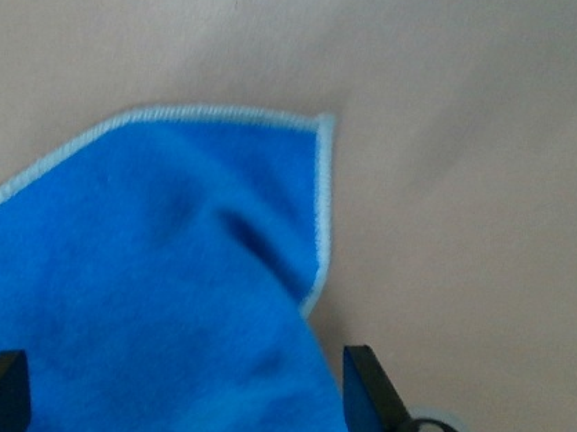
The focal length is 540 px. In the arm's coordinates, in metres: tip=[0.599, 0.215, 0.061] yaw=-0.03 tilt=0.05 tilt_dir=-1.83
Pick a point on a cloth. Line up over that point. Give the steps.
Cloth: pixel (152, 261)
Going straight down, the gripper lands at: (197, 288)
Offset right in the image ≈ -0.018 m
Offset up in the image ≈ 0.010 m
Image right, in the arm's axes = (cos(yaw), sin(yaw)) = (cos(-0.03), sin(-0.03)) = (1.000, -0.030)
Image up, in the arm's axes = (-sin(yaw), cos(yaw)) = (0.030, 1.000)
Move = offset right * image right + offset up * image up = -0.018 * (1.000, -0.030) + 0.010 * (0.030, 1.000) = (-0.018, 0.011) m
Goal = tip + move = (0.599, 0.215) + (-0.018, 0.011) = (0.581, 0.226) m
Length of the move = sqrt((-0.018)^2 + 0.011^2) = 0.021 m
Lined up before the move (within 0.02 m)? 0.021 >= 0.02, so no
